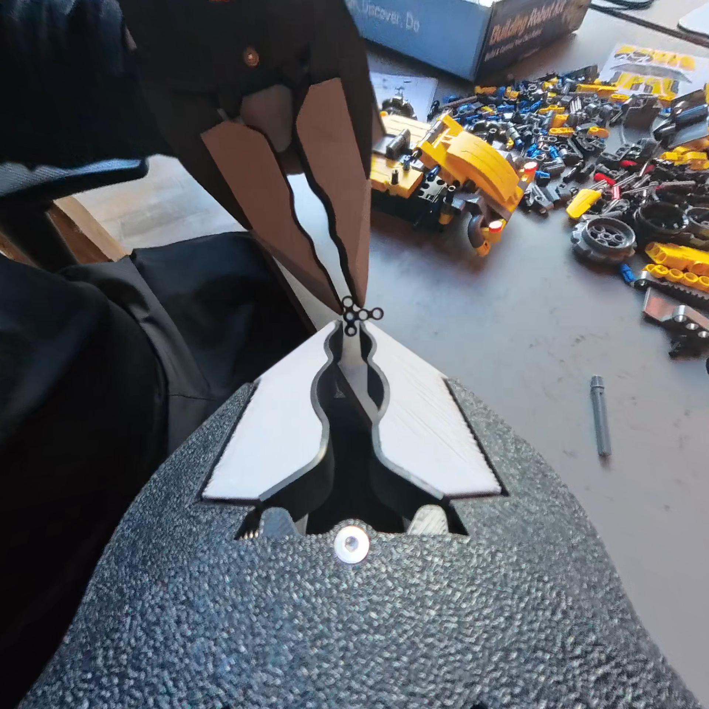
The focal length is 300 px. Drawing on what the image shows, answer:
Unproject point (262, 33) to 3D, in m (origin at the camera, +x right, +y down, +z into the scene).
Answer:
(-0.036, -0.126, 0.116)

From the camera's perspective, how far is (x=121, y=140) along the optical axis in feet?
0.747

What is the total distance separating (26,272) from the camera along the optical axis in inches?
8.55

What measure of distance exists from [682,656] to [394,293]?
0.206 m

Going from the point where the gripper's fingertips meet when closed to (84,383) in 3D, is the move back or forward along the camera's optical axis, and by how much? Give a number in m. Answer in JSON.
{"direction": "forward", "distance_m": 0.048}

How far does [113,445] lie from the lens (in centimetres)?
20.8

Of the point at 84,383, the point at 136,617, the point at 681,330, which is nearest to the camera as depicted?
the point at 136,617

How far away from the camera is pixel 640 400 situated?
162 millimetres

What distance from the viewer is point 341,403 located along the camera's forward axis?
17.2 cm

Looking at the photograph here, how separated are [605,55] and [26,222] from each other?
2.370 feet

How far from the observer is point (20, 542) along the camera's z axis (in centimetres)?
15.9

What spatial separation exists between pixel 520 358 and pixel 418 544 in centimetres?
15.6

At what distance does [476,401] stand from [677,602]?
135 millimetres

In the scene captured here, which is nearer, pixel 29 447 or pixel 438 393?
pixel 438 393

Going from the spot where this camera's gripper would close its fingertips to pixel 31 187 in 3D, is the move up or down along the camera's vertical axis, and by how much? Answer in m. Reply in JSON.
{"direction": "up", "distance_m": 0.161}

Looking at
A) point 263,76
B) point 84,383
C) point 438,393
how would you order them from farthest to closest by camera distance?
point 84,383 → point 263,76 → point 438,393

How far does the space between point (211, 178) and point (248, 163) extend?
18 millimetres

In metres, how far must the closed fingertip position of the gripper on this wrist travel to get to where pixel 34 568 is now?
0.223

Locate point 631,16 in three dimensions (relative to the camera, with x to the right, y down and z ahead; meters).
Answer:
(0.380, -0.464, 0.408)

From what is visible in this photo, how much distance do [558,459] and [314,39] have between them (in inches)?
8.65

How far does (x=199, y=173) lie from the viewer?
13.1 cm

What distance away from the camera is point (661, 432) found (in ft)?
0.506

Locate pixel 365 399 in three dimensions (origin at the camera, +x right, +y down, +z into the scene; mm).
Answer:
(6, 25, 168)

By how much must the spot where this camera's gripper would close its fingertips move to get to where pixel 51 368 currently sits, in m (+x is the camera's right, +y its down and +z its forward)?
(-0.185, 0.023, 0.030)

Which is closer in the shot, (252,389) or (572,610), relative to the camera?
(572,610)

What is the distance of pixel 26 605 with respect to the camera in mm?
166
